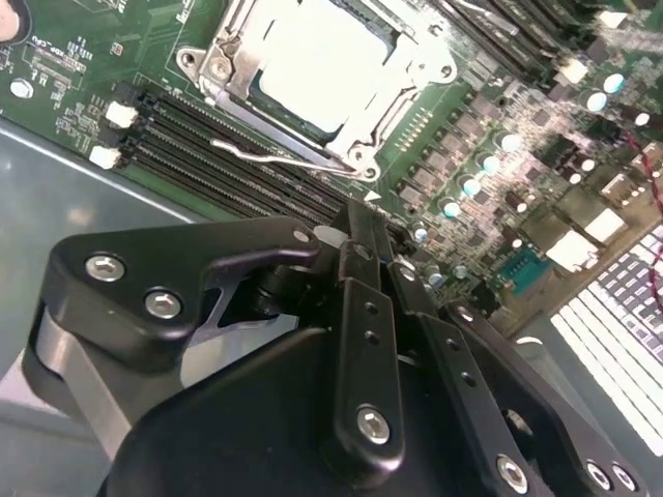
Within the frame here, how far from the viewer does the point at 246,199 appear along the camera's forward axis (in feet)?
0.665

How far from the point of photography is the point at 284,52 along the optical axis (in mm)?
164

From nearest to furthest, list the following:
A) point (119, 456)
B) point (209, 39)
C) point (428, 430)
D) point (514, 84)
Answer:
point (119, 456) → point (428, 430) → point (209, 39) → point (514, 84)

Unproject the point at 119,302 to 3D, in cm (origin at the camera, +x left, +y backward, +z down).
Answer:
(3.5, -6.8, 1.0)

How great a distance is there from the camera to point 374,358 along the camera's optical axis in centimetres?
7.9

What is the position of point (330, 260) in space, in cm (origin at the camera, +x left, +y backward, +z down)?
(0.0, -12.0, 0.4)

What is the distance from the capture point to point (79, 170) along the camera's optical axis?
182 mm

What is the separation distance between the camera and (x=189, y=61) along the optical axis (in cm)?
17.0

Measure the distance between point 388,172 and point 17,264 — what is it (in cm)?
19.8

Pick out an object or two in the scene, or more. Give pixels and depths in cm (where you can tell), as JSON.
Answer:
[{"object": "thin wire lever", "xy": [270, 158]}, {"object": "socket", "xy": [316, 78], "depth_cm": 17.0}]

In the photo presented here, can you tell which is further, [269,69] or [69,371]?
[269,69]

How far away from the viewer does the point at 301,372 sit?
0.255 feet

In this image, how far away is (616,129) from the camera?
18.5 centimetres

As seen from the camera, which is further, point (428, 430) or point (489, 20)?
point (489, 20)

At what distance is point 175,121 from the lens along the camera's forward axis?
0.179 metres

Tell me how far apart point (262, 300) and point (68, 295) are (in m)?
0.050

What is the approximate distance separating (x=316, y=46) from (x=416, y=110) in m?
0.055

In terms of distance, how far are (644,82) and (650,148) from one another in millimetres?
31
